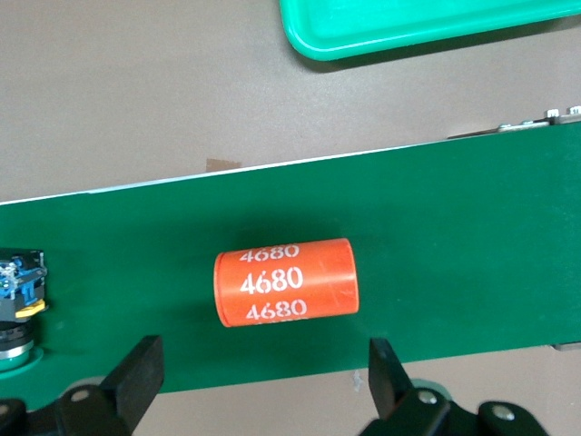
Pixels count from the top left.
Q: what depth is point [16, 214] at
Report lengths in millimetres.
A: 227mm
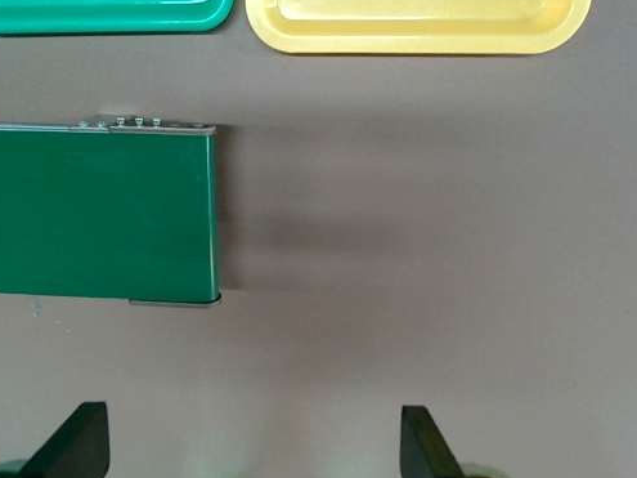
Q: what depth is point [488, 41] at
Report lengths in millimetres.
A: 401mm
